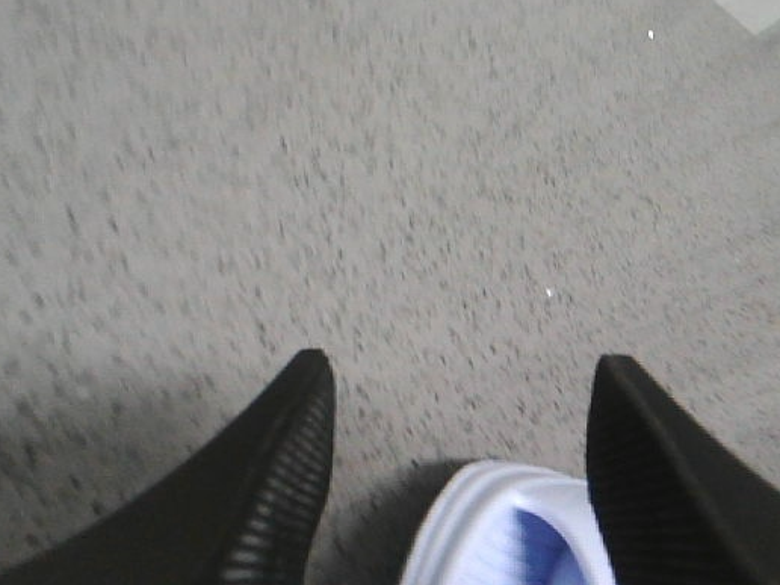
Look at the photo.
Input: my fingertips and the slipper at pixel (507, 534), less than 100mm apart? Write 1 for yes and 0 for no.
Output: 1
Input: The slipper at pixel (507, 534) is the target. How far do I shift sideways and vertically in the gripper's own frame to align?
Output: 10mm to the right, 66mm down
